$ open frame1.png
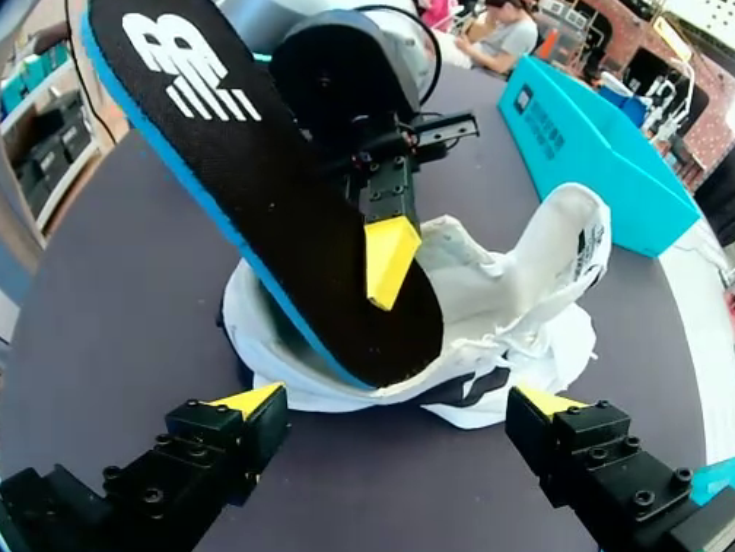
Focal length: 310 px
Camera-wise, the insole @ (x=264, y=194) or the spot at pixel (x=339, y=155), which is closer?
insole @ (x=264, y=194)
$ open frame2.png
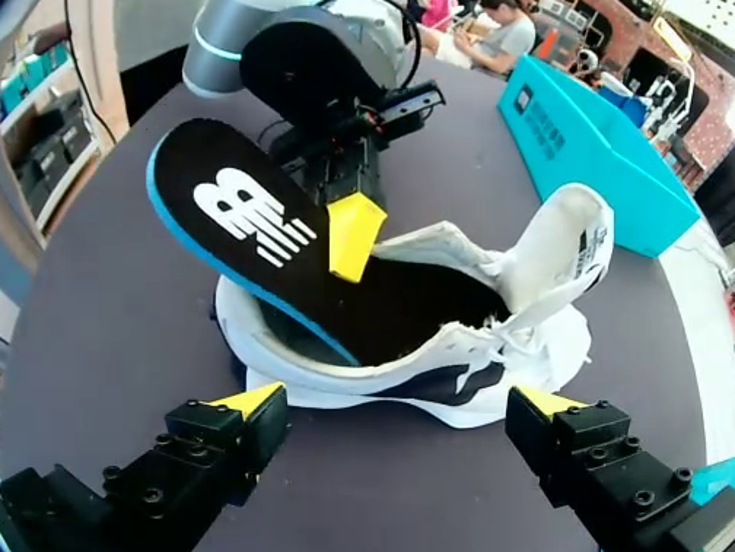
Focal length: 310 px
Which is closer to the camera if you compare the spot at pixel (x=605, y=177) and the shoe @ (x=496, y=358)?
shoe @ (x=496, y=358)
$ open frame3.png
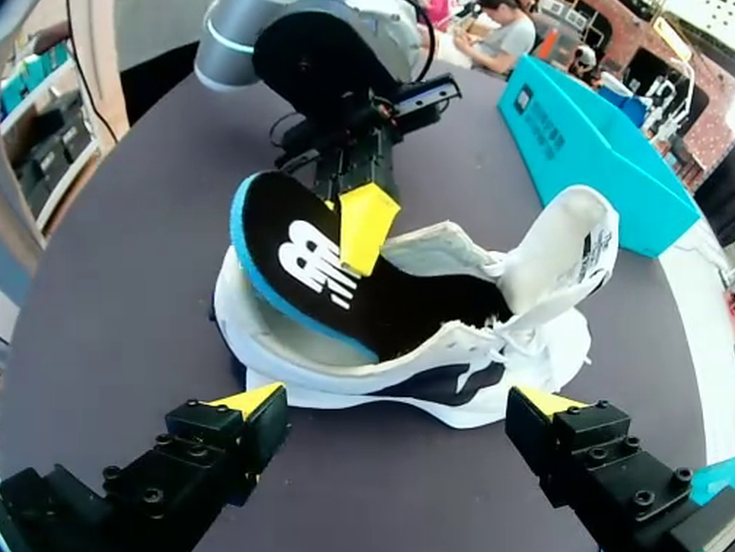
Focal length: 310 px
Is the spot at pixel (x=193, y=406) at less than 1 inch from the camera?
no
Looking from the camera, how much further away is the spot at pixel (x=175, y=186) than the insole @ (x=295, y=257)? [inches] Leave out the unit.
7.0
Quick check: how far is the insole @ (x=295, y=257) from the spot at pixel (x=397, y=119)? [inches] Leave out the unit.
4.3
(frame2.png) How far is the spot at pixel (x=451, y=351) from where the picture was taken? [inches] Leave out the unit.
5.4
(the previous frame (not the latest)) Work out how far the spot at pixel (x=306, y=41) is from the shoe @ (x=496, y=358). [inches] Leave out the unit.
8.3
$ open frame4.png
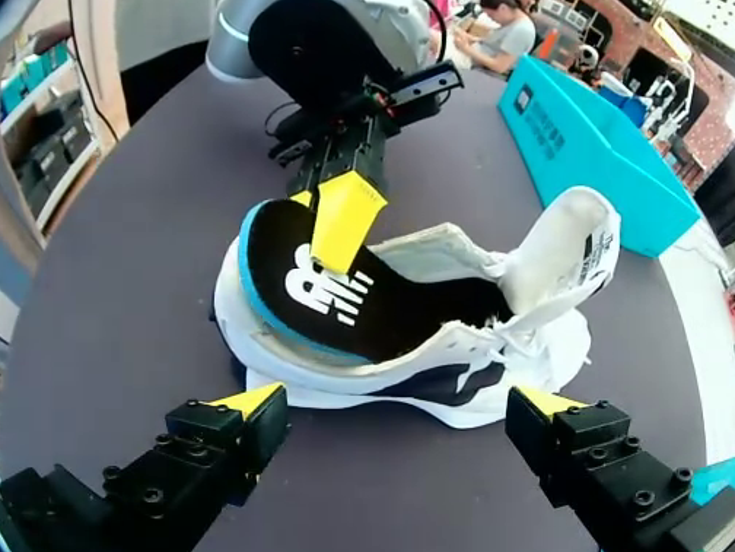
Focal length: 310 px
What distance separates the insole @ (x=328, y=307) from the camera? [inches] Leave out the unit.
4.8
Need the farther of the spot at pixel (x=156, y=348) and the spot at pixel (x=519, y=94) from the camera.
spot at pixel (x=519, y=94)
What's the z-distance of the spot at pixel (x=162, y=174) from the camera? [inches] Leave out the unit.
11.6
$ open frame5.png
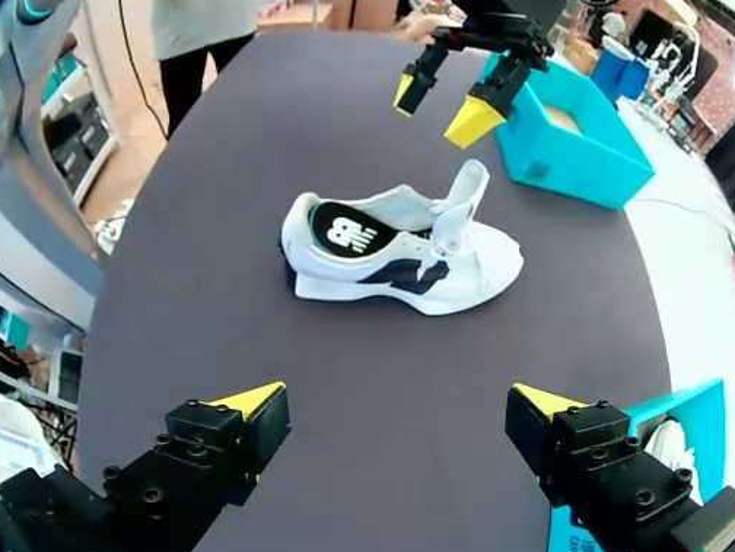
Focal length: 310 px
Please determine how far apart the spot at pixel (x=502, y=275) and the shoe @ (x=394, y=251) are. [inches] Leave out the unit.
5.9
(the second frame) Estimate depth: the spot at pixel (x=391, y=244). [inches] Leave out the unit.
6.7
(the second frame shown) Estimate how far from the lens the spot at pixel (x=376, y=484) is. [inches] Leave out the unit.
7.1
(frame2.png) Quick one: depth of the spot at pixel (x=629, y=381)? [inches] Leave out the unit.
9.9
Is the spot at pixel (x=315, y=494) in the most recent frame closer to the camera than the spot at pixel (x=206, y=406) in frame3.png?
no
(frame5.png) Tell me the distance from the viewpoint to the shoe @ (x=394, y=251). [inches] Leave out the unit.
11.1
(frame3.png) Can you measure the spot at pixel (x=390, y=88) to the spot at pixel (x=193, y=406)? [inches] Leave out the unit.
7.2
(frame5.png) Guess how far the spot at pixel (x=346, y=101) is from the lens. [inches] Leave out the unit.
21.1
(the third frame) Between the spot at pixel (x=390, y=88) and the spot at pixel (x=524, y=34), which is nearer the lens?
spot at pixel (x=390, y=88)
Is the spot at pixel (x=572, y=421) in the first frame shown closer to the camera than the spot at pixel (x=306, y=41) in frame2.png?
yes
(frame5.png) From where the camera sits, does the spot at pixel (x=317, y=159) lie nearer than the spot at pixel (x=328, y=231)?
no
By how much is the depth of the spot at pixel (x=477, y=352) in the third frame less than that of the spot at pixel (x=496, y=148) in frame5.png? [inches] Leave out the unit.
14.7
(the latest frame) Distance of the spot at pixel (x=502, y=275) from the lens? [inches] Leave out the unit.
13.5
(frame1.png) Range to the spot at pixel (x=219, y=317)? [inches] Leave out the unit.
8.8
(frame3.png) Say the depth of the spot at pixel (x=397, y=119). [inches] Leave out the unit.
6.4
